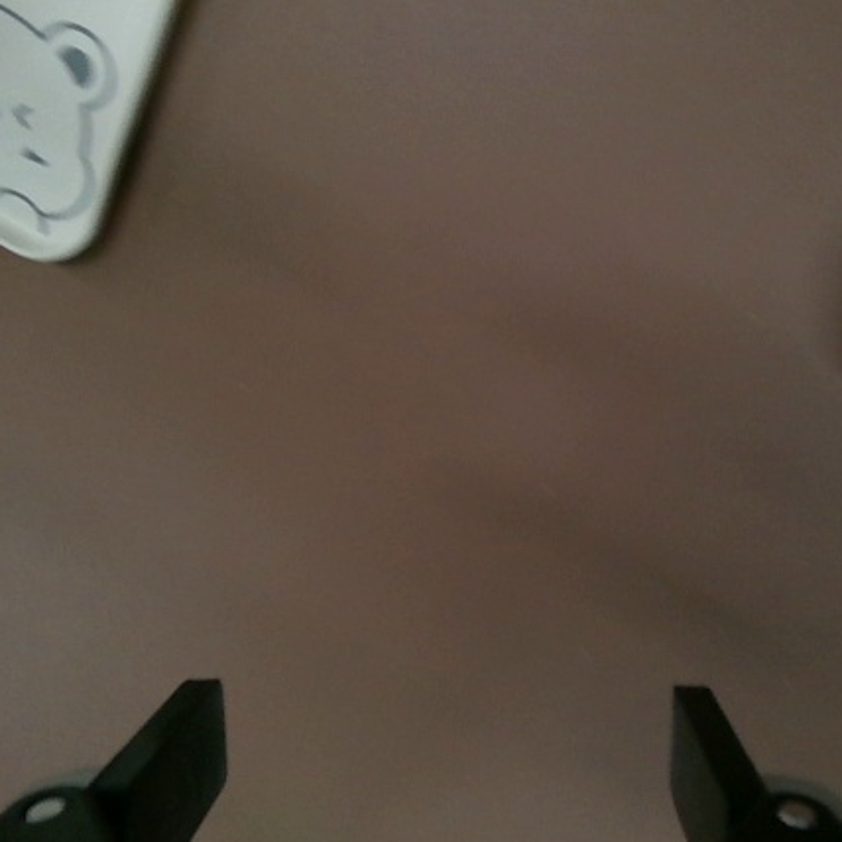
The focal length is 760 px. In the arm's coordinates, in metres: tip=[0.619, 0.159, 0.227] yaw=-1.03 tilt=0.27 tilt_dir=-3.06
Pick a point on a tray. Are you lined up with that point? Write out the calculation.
Tray: pixel (12, 58)
Where the gripper would land: (533, 382)
Offset right in the image ≈ -0.245 m
Offset up in the image ≈ 0.154 m
Image right, in the arm's axes = (cos(yaw), sin(yaw)) = (cos(-1.03), sin(-1.03)) = (0.515, -0.857)
Image up, in the arm's axes = (-sin(yaw), cos(yaw)) = (0.857, 0.515)
Move = offset right · image right + offset up · image up = -0.245 · (0.515, -0.857) + 0.154 · (0.857, 0.515) = (0.006, 0.289) m
Target = tip + move = (0.619, 0.159) + (0.006, 0.289) = (0.625, 0.448) m
Length of the move = √(0.006² + 0.289²) = 0.289 m
Lined up (within 0.02 m)? 0.289 ≥ 0.02, so no
